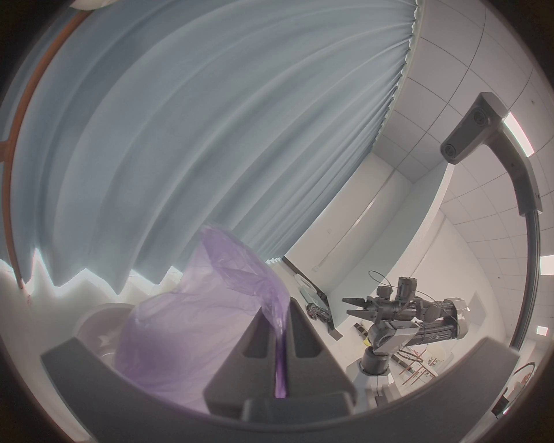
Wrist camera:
Compute the depth of the point at <143, 208> in camera coordinates.
Depth: 27.7 centimetres.
Report the point-to-point distance between the point at <366, 238> and the point at <157, 116>.
The distance is about 283.3 centimetres.
Estimate the true distance between the point at <410, 175> and the point at <143, 208>.
I'd say 338.9 centimetres.
Quick one: the point at <157, 116> nearer the lens than the point at <366, 238>?
yes
The point at <202, 118> from the point at <159, 179>, distance?
Straight line: 16.5 centimetres.
Which is nearer to us in this shot, the point at <159, 179> or the point at <410, 175>?
The point at <159, 179> is closer to the camera.
What's nearer the camera in this picture, the point at <288, 89> or the point at <202, 118>?
Should be the point at <202, 118>.
